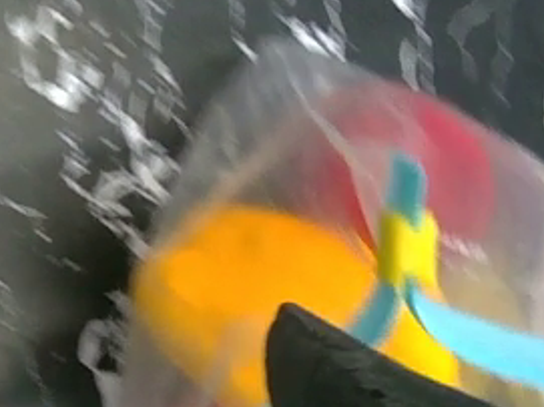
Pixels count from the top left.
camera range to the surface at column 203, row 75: 0.387 metres
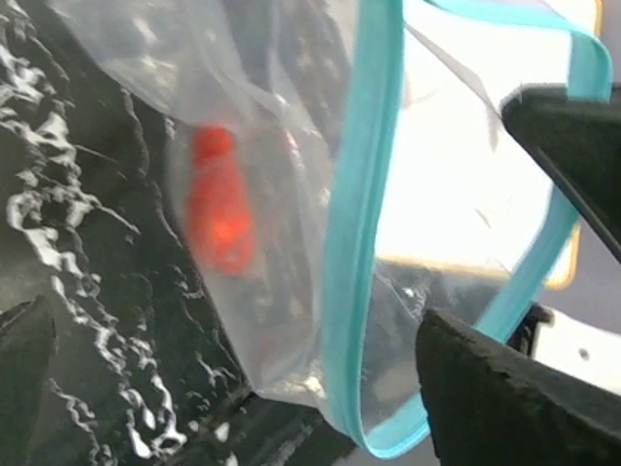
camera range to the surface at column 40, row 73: 0.369 metres
